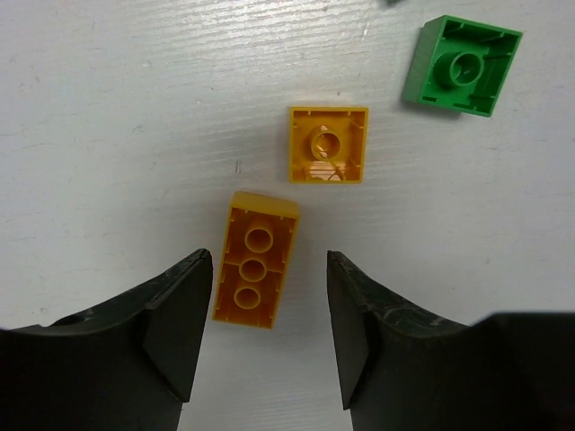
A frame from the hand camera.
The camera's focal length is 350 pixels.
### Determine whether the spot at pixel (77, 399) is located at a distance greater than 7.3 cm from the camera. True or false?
false

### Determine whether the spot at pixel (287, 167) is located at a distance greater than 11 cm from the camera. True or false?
true

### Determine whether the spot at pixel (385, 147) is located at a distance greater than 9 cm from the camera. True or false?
true

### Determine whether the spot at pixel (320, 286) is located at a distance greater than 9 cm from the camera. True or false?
true

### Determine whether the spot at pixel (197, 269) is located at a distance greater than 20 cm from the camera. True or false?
false

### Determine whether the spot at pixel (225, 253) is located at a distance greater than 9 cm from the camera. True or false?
true

